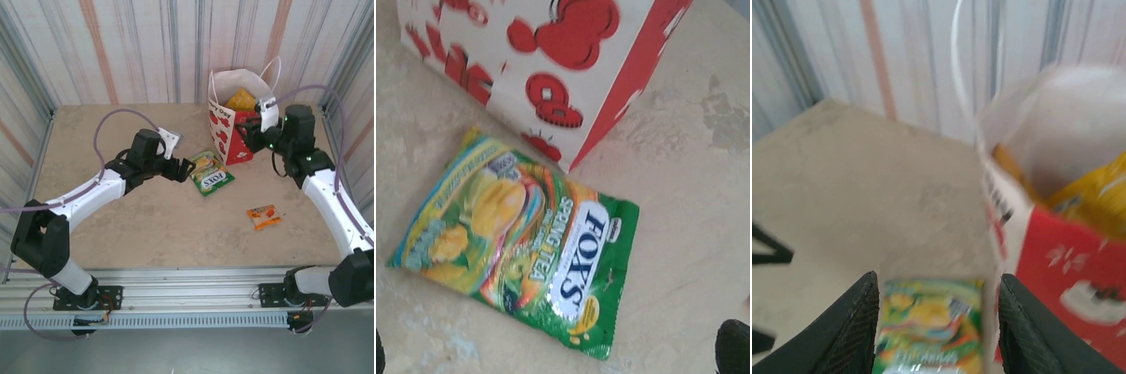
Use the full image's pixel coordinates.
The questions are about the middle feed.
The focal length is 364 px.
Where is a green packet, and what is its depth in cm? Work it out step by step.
Position in the image: (519, 240)
Opposite edges: (429, 195), (623, 283)
Span in pixels = √((623 - 429)² + (283 - 195)²) = 213 px
Real span ≈ 16.1 cm
Depth = focal length × real span / span in pixels = 364 × 16.1 / 213 = 27.5 cm
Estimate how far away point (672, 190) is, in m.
0.350
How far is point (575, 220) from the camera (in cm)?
27.9
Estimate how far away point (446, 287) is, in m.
0.261
